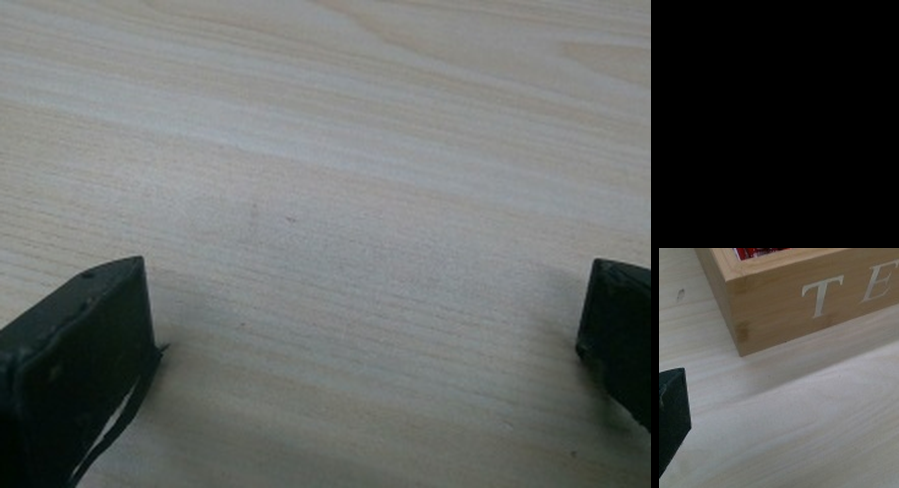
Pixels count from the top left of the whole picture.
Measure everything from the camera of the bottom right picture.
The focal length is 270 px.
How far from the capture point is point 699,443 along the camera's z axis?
0.563ft

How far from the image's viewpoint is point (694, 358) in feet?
0.672

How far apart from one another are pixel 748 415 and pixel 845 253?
0.398 ft

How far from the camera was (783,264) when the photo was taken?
15.0cm

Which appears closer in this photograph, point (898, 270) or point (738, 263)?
point (738, 263)

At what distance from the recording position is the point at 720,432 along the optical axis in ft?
0.575

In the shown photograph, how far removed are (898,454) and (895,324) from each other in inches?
4.36

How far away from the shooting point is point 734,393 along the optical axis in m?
0.190

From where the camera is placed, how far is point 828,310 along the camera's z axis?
20.2cm

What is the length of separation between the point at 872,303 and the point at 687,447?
0.178 m

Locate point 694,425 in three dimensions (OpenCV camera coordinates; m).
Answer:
(-0.056, 0.038, 0.178)

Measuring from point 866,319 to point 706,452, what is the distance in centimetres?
16.4

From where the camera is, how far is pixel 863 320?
0.738 ft

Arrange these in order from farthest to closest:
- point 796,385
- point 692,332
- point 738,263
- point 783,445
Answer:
point 692,332 > point 796,385 > point 783,445 > point 738,263

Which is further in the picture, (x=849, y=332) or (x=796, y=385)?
(x=849, y=332)

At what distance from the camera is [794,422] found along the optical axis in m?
0.178

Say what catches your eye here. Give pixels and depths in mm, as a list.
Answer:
- box [849,292]: 194 mm

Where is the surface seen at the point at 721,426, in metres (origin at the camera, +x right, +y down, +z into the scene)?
(-0.037, 0.038, 0.177)
